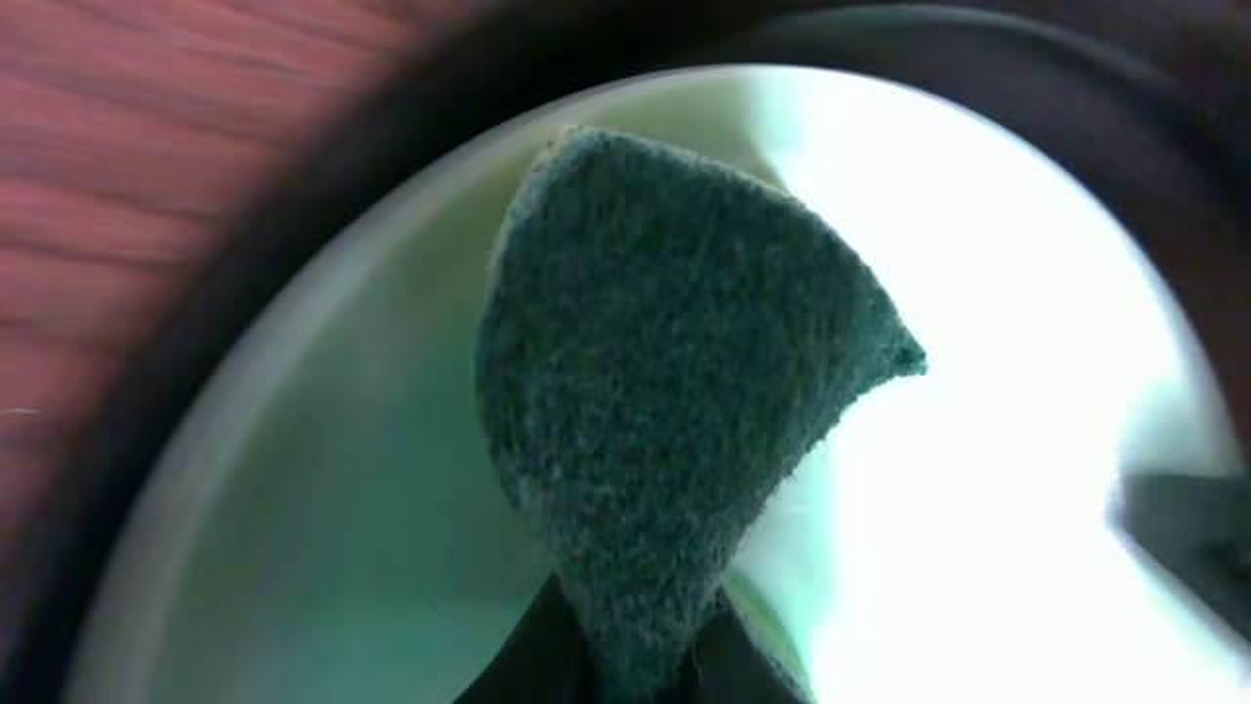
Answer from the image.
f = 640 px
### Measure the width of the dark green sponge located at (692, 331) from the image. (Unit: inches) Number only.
1.6

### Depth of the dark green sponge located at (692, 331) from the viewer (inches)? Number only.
2.9

